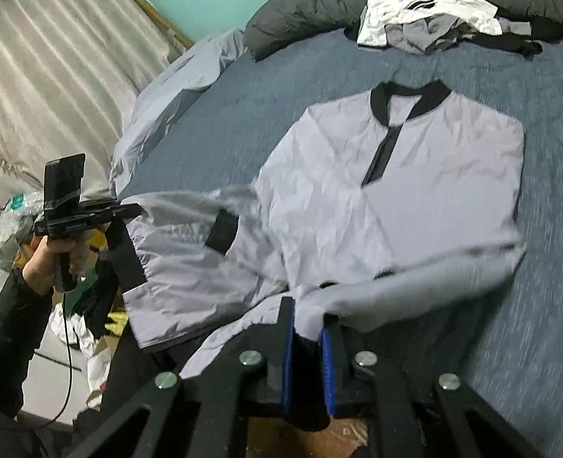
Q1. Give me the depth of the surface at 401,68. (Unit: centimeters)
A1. 57.4 cm

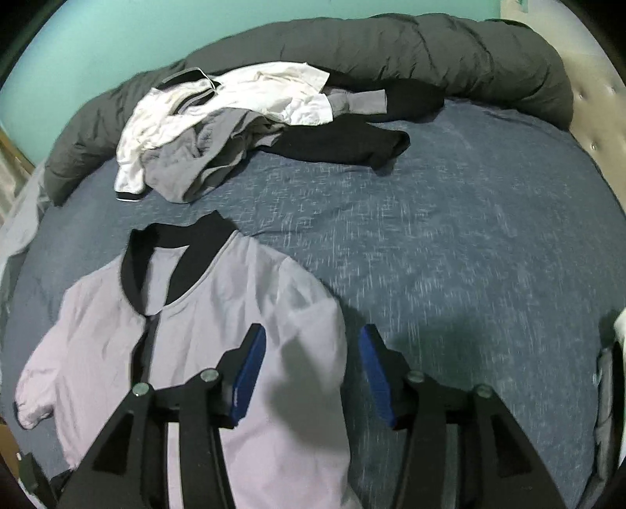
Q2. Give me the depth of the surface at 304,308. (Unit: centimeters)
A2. 20.0 cm

